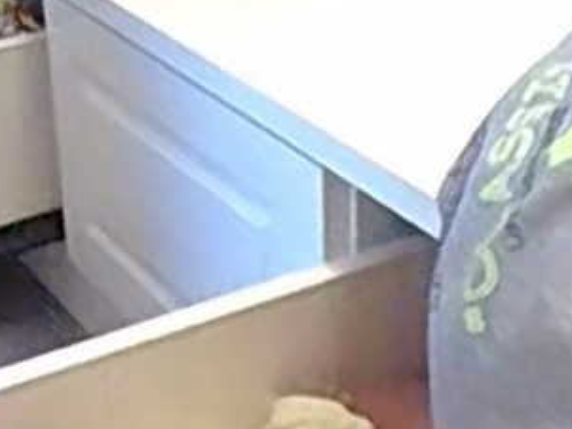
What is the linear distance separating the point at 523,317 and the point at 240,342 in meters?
0.272

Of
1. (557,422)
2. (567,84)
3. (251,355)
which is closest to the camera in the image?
(557,422)

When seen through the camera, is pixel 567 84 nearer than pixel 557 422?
No

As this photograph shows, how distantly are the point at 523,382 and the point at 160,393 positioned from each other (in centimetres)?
28.7

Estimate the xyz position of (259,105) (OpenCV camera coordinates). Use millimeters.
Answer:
(-28, -116, 1538)

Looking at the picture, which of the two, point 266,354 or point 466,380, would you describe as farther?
point 266,354

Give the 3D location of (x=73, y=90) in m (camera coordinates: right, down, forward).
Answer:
(-0.210, -0.123, 1.413)

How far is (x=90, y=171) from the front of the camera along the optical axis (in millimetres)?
1440

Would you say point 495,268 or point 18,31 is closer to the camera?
point 495,268

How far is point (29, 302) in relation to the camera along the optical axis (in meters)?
1.441

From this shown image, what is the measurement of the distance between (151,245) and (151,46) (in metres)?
0.205

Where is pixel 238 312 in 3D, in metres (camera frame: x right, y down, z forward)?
(-0.031, 0.064, 0.950)

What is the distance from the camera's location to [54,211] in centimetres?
144.3

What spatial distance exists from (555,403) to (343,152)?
2.844ft

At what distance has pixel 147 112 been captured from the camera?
1464 millimetres

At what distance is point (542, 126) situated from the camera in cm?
79.9

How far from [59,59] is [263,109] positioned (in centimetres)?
24.6

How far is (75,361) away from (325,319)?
0.634ft

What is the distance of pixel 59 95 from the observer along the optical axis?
1400 mm

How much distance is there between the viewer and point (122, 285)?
1.468m

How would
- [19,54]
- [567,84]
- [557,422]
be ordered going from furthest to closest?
[19,54] > [567,84] > [557,422]

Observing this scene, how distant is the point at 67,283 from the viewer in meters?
1.450

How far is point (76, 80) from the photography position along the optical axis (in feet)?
4.633
